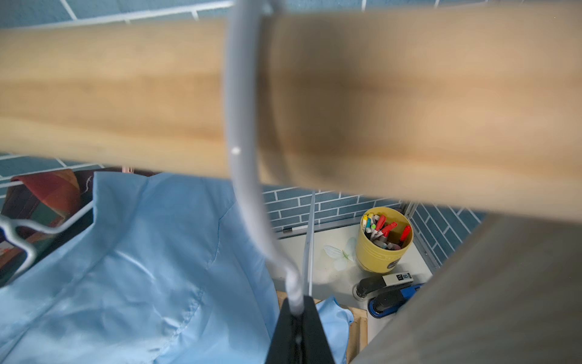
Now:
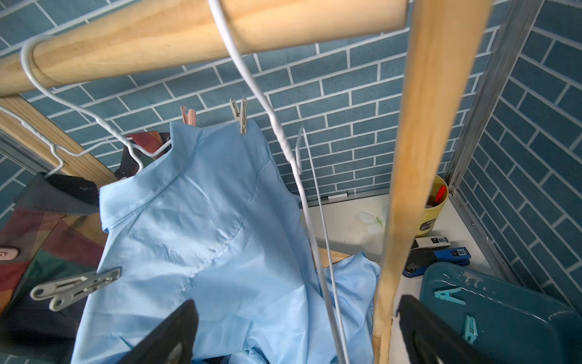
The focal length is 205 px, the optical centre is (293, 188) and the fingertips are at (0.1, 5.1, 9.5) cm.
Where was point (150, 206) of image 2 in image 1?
[46, 317]
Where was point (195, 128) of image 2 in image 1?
[138, 178]
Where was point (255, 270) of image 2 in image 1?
[216, 355]
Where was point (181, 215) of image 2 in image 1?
[105, 313]
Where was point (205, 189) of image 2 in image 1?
[148, 263]
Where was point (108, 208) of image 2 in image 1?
out of view
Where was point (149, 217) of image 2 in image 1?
[41, 336]
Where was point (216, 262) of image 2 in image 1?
[160, 361]
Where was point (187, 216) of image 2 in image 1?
[116, 312]
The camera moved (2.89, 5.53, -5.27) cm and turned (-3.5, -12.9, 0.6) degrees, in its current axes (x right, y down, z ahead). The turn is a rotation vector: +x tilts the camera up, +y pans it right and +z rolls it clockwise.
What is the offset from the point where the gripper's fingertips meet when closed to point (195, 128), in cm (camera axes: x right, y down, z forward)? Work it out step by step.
In image 1: (138, 178)
Lens distortion: small, but non-square pixels can throw off triangulation
Depth: about 28.1 cm
Right of the camera: about -13.5 cm
Down from the camera: about -7.6 cm
From the fingertips = (right, down, depth) - fingertips = (-13.5, -7.6, 28.1) - (0.1, 5.1, 9.5) = (-13.6, -12.7, 18.6) cm
Between the fingers? no
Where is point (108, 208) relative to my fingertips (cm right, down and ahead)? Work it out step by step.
In image 1: out of view, so can't triangulate
Depth: about 20.3 cm
Right of the camera: about -18.5 cm
Down from the camera: about 1.8 cm
From the fingertips = (right, down, depth) - fingertips = (-18.5, 1.8, 20.3) - (0.1, 5.1, 9.5) = (-18.6, -3.3, 10.8) cm
Between the fingers? no
